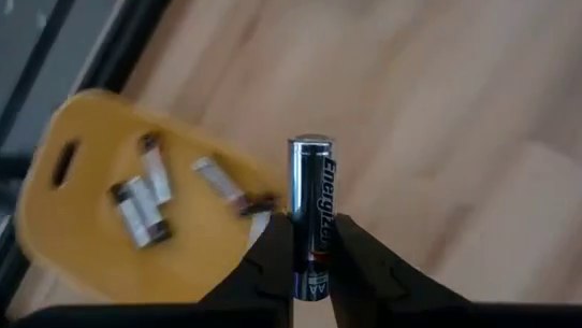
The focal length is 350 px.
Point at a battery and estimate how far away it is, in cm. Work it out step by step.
Location: (310, 216)
Edge pixels: (311, 134), (315, 300)
Size in the image = √((315 − 311)² + (300 − 134)²) = 166 px
Actual size ≈ 4.6 cm
Depth = focal length × actual size ÷ size in the image = 350 × 4.6 ÷ 166 = 9.7 cm
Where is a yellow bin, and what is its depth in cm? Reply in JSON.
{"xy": [91, 227], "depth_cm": 24.2}
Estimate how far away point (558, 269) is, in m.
0.194
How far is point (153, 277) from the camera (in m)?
0.232
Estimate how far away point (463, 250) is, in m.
0.206
